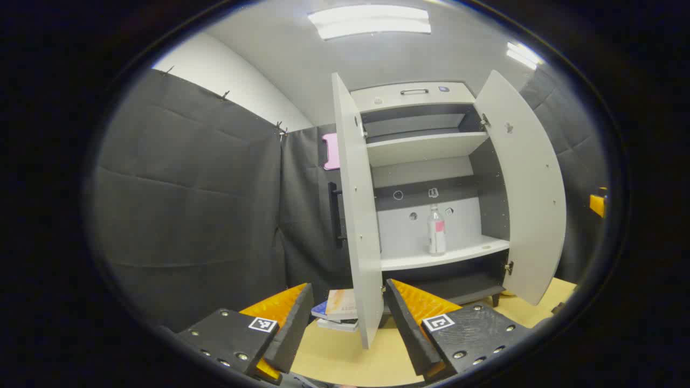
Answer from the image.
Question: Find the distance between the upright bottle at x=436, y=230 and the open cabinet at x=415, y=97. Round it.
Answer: roughly 23 inches

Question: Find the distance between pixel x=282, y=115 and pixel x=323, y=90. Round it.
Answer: roughly 31 inches

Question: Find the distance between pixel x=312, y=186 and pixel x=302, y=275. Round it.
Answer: roughly 27 inches

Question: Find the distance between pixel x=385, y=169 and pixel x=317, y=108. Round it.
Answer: roughly 97 inches

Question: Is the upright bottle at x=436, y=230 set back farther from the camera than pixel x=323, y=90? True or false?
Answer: False

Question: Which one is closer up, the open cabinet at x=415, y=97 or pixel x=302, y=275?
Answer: That would be the open cabinet at x=415, y=97.

